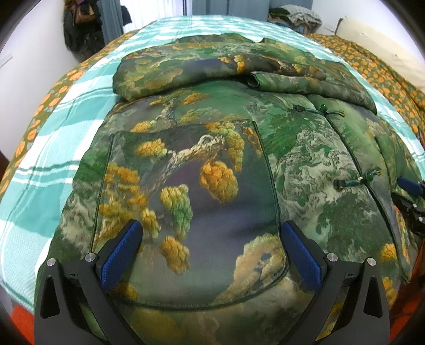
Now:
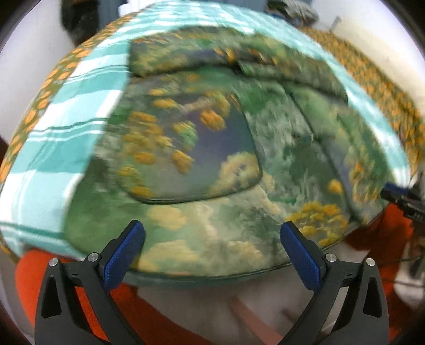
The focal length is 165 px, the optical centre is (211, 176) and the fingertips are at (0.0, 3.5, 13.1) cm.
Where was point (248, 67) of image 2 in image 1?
[265, 76]
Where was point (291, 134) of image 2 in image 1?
[334, 184]
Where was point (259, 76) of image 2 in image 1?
[279, 88]
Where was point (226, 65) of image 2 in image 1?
[236, 77]
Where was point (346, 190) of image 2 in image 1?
[398, 247]
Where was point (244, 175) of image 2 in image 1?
[267, 270]
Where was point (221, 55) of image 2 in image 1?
[228, 64]
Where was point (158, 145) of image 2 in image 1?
[144, 226]
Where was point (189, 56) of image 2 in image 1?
[187, 69]
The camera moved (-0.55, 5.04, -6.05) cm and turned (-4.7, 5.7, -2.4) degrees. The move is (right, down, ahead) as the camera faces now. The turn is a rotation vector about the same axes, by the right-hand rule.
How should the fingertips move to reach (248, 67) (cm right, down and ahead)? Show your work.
Same point in image 1: (265, 76)
Lens distortion: too large to triangulate
Estimated depth: about 23.3 cm
Right of the camera: about 6.5 cm
Down from the camera: about -19.0 cm
Offset = (right, down, depth) - fingertips = (6.5, -19.0, 23.3) - (0.0, 3.5, 13.1) = (6.5, -22.5, 10.2) cm
If I closed now, would that point be between the fingertips? no
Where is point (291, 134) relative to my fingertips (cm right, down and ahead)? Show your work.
Same point in image 1: (334, 184)
Lens distortion: too large to triangulate
Estimated depth: about 18.2 cm
Right of the camera: about 10.0 cm
Down from the camera: about -5.3 cm
Offset = (right, down, depth) - fingertips = (10.0, -5.3, 18.2) - (0.0, 3.5, 13.1) = (10.0, -8.8, 5.1) cm
If I closed now, would that point be between the fingertips? no
